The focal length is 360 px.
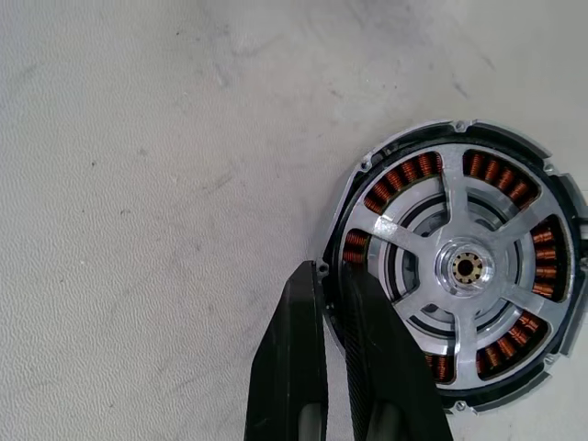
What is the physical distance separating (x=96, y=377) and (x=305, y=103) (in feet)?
0.363

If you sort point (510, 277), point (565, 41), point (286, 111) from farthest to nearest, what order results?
point (565, 41), point (286, 111), point (510, 277)

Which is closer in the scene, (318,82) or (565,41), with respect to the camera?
(318,82)

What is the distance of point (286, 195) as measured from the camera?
0.126m

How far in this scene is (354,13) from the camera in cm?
13.7

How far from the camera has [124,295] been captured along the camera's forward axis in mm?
109

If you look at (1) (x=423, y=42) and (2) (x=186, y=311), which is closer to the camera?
(2) (x=186, y=311)

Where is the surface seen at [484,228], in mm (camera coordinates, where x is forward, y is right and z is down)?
(102, 56, 3)

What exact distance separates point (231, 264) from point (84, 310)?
0.148ft

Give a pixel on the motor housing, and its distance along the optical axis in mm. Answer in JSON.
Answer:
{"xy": [342, 234], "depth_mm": 102}

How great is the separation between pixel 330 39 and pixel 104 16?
0.076 meters

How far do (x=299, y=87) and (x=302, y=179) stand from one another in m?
0.033

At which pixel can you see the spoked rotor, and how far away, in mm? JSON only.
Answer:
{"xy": [464, 266], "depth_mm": 101}

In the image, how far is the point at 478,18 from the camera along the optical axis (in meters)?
0.159

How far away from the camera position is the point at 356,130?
13.6cm

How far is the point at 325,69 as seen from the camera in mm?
134

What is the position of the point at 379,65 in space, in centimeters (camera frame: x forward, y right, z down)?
(14.1, 3.6, -5.9)

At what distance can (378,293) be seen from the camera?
3.17 inches

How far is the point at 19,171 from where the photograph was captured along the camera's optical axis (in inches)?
4.05
